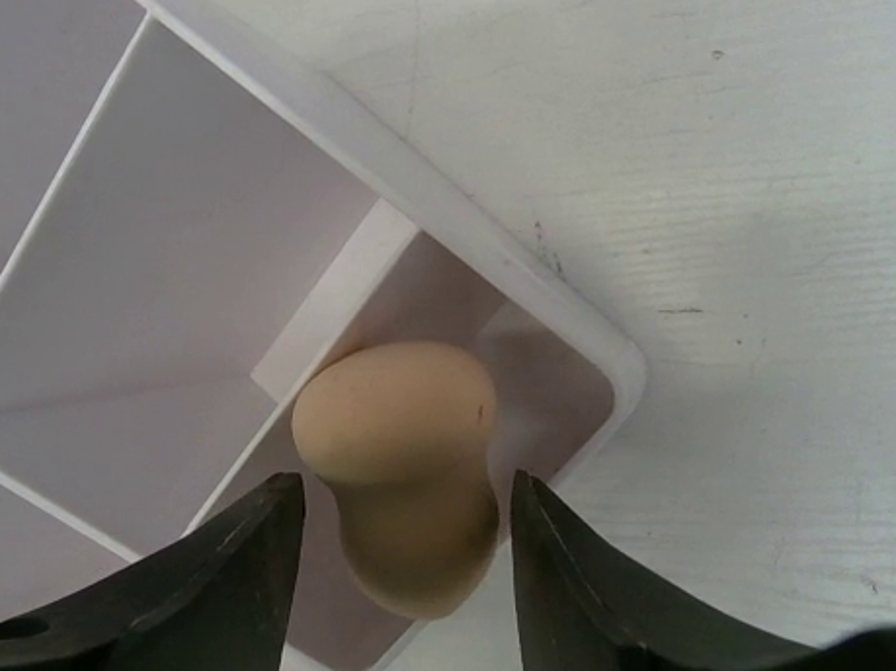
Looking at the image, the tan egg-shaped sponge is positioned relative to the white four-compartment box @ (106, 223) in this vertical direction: down.
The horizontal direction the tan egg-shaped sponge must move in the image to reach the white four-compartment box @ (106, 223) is left.
